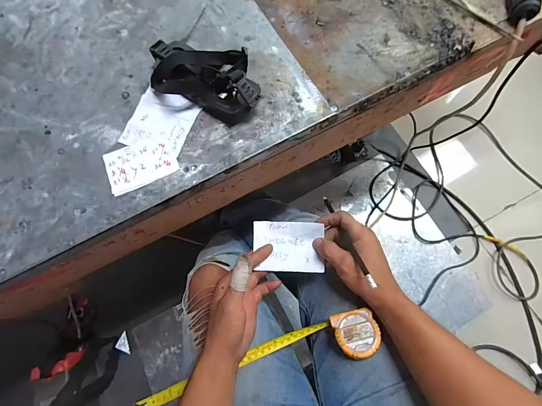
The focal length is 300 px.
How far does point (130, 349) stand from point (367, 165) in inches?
37.57

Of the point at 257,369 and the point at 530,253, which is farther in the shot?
the point at 530,253

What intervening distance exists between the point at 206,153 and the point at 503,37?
408 mm

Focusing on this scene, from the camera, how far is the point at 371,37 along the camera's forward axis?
0.378m

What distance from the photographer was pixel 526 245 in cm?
151.5

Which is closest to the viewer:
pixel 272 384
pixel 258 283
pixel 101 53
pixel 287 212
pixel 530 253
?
pixel 101 53

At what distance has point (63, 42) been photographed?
0.375 metres

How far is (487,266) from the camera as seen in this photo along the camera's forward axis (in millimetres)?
956

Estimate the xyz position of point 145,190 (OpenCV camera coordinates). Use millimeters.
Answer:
(-136, -14, 321)

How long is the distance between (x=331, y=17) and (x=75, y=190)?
380 mm

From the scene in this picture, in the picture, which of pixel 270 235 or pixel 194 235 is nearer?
pixel 270 235

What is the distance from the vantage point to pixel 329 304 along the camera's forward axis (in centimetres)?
46.2

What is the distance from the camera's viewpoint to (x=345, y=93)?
0.352 meters

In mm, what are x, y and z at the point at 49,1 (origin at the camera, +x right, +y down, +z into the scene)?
(-304, -278, 392)

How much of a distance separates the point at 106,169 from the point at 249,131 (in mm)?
165

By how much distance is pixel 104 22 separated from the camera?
0.381 meters

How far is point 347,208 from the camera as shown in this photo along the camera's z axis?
1002 millimetres

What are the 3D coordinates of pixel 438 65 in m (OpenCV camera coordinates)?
(0.201, -0.167, 0.362)

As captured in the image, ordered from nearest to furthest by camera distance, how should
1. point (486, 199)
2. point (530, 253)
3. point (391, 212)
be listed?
point (391, 212) < point (486, 199) < point (530, 253)

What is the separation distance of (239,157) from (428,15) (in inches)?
12.01

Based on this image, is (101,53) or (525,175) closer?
(101,53)

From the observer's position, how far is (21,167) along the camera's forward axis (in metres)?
0.331

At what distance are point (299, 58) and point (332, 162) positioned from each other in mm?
702
